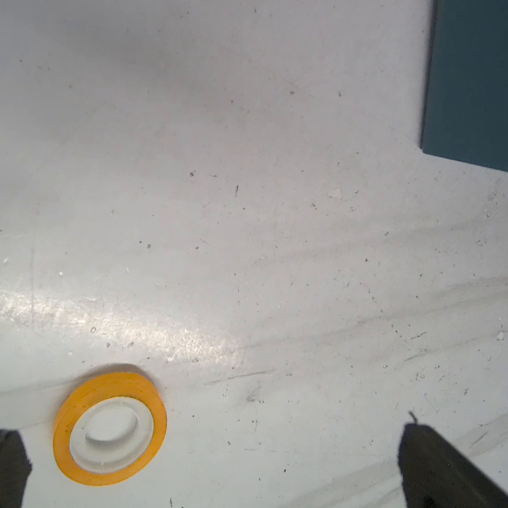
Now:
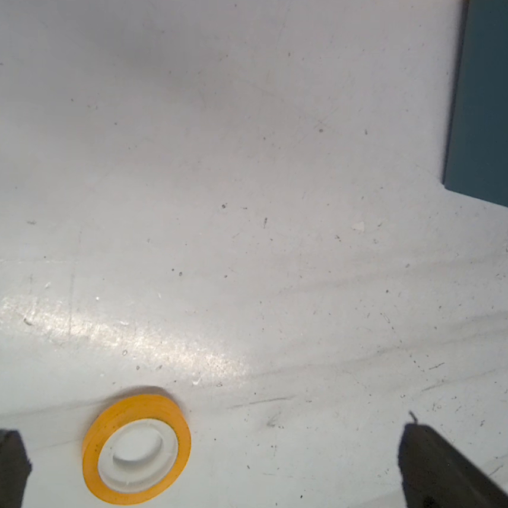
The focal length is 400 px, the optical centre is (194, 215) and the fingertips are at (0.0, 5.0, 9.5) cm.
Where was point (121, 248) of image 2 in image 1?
[83, 220]
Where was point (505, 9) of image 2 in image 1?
out of view
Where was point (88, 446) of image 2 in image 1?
[59, 427]
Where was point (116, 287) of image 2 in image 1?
[79, 261]
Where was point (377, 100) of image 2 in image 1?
[350, 60]
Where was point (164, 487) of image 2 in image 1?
[141, 466]
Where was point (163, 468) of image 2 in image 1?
[139, 447]
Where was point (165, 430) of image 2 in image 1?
[140, 408]
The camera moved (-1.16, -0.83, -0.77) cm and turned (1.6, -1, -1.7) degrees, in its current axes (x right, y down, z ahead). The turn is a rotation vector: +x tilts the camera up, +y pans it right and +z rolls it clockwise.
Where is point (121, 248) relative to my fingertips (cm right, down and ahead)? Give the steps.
Same point in image 1: (83, 220)
Lens distortion: small
With the camera's turn undone = (83, 220) rotated by (-1.6, 1, 1.7) degrees = (90, 228)
Shift in x = 90 - 121 = -31 px
Pixels from centre = 90 - 194 = -104 px
Depth = (focal length * move right - pixels from centre * move ahead) / shift = (400 * (-1.16) - (-104) * (-0.77)) / (-31) = (-464 - 80.08) / (-31) = -544.08 / (-31) = 17.6 cm
Right of the camera = (x - centre x) * depth / focal length = (121 - 194) * 17.6 / 400 = -3.2 cm
Down from the camera = (y - centre y) * depth / focal length = (248 - 215) * 17.6 / 400 = 1.5 cm
From the fingertips = (right, down, depth) - fingertips = (-3.2, 1.5, 17.6) - (0.0, 5.0, 9.5) = (-3.2, -3.5, 8.1) cm
Between the fingers? no
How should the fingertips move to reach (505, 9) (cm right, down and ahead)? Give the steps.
Same point in image 1: out of view, so can't triangulate
Estimated depth: about 18.9 cm
Right of the camera: about 14.7 cm
Down from the camera: about -9.2 cm
From the fingertips = (right, down, depth) - fingertips = (14.7, -9.2, 18.9) - (0.0, 5.0, 9.5) = (14.7, -14.2, 9.4) cm
Between the fingers? no
